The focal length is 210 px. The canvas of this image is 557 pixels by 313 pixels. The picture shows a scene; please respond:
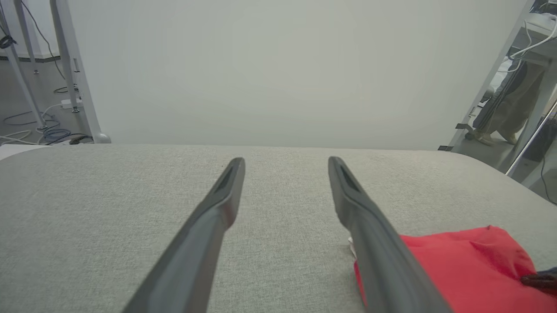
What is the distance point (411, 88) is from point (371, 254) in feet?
2.405

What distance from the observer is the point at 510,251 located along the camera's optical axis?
24.7 cm

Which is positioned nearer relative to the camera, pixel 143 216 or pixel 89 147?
pixel 143 216

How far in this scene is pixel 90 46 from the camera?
20.19 inches

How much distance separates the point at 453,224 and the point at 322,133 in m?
0.450

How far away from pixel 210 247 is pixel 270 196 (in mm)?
241

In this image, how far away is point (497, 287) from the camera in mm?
229

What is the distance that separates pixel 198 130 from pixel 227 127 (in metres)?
0.091

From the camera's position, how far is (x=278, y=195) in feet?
1.003

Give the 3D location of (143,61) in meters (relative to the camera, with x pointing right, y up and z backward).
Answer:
(-0.351, 0.232, -0.543)

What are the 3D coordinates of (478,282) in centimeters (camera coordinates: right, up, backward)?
(23.3, -15.5, -23.2)

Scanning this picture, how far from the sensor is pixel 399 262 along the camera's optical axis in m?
0.061

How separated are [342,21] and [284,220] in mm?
522

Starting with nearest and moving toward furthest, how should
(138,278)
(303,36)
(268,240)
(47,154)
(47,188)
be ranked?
(138,278) → (268,240) → (47,188) → (47,154) → (303,36)

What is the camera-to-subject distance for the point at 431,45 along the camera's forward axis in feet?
1.928

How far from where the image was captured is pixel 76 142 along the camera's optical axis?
94.3 centimetres

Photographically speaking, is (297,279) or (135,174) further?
(135,174)

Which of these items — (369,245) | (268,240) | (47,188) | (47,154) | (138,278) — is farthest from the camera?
(47,154)

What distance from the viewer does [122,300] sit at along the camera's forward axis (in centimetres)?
17.5

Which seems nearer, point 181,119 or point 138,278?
point 138,278

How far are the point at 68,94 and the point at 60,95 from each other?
0.052 metres

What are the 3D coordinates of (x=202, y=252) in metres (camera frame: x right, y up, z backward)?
(-0.023, -0.031, -0.063)

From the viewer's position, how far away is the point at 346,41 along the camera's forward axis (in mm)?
564
